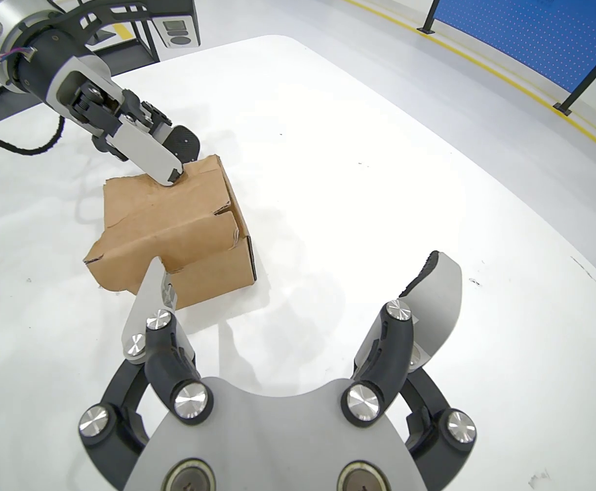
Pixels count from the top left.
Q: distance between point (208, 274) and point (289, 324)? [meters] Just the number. 0.080
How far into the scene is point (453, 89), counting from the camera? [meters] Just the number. 1.696
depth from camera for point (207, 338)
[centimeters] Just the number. 18.8
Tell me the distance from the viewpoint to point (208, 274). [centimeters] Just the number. 16.8
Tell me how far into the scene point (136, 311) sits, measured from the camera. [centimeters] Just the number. 8.7
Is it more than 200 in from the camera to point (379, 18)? no
